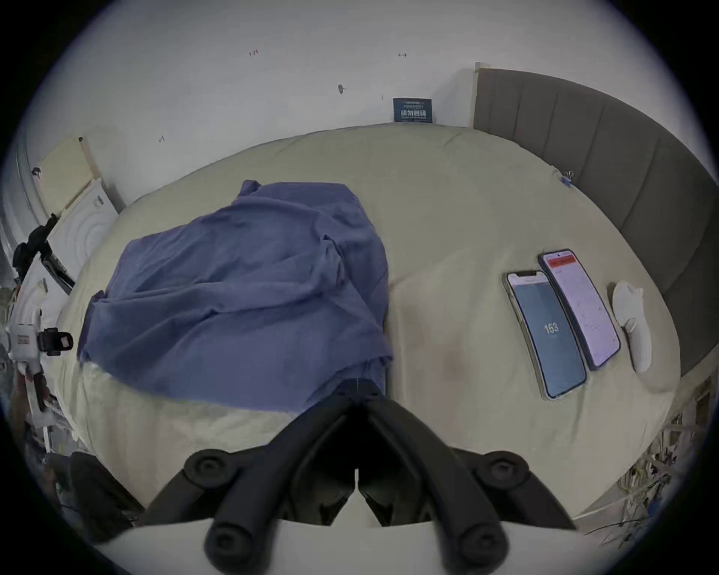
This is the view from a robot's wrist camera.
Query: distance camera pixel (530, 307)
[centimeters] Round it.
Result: 18 cm
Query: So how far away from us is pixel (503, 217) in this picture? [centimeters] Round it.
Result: 26 cm
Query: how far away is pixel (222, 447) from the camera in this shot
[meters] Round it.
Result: 0.13 m
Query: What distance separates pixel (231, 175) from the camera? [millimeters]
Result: 509 mm
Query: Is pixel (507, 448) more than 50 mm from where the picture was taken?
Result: yes
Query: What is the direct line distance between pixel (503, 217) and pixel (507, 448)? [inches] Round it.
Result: 11 in
